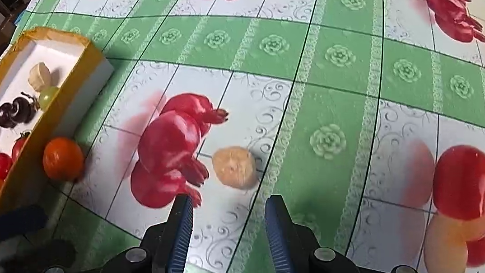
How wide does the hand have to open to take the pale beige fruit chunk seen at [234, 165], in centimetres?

2.3

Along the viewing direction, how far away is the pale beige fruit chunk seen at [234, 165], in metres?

0.154

